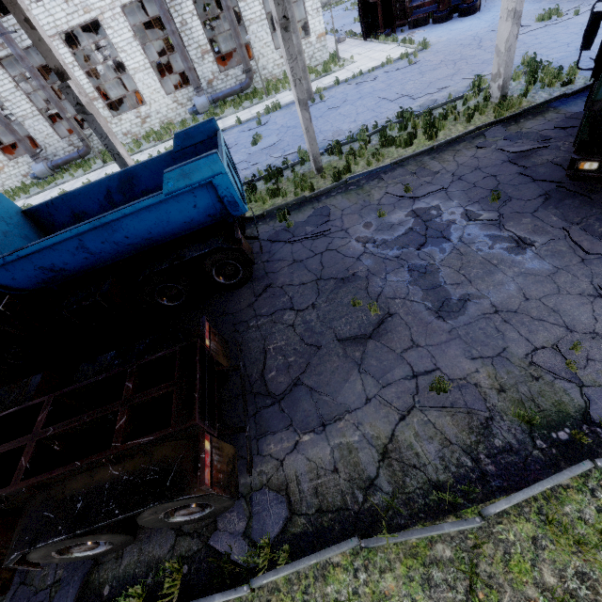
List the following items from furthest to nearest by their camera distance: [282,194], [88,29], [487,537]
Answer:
1. [88,29]
2. [282,194]
3. [487,537]

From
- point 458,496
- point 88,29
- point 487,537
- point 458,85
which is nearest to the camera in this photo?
point 487,537

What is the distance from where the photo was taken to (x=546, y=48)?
12.9 m

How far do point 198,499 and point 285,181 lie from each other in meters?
10.5

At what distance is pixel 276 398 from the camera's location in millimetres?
5586

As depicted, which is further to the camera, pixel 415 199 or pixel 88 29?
pixel 88 29

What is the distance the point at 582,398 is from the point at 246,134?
17.9m

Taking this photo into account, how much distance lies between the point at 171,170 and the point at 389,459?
6.17 m

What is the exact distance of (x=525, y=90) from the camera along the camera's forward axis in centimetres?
1076

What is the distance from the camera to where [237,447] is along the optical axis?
518 centimetres

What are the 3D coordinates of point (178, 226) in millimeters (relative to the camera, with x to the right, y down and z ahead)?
(-2753, -1677, 6750)

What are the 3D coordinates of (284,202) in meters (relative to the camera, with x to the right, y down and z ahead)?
(-0.55, -3.31, 10.15)

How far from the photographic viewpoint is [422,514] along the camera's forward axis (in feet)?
12.8

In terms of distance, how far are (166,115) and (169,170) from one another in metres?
23.6

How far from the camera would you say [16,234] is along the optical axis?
24.6ft

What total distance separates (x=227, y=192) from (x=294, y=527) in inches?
233

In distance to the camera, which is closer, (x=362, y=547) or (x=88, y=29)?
(x=362, y=547)

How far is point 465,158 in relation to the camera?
29.8ft

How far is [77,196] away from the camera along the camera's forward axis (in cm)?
799

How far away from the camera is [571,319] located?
16.5 ft

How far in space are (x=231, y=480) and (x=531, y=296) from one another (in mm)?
5900

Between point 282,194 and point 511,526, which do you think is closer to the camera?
point 511,526

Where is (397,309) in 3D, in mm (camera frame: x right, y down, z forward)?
(1963, 182, 6129)
